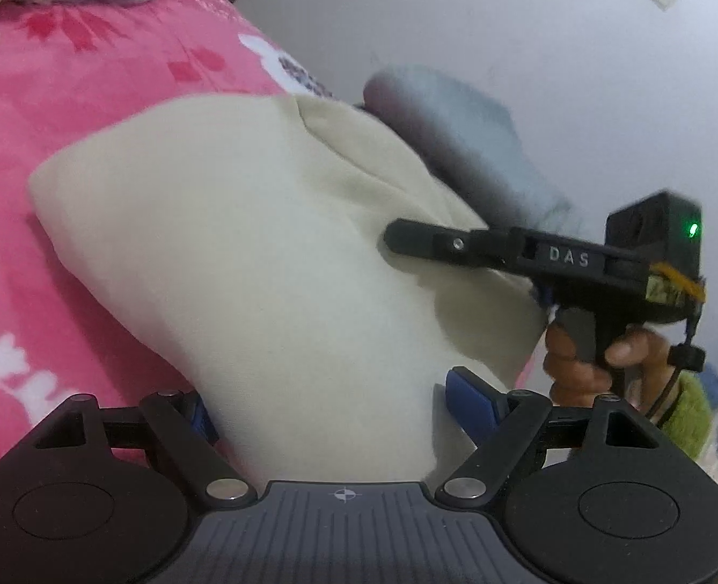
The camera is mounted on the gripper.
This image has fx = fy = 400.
Which of these two is further from the camera: the point at (153, 50), the cream garment at pixel (249, 247)? The point at (153, 50), by depth.
Which of these two is further from the camera: the pink bed cover at pixel (23, 151), the white wall at pixel (560, 33)? The white wall, by depth.
Which of these two is further from the camera: the point at (519, 209), the point at (671, 115)? The point at (671, 115), by depth.
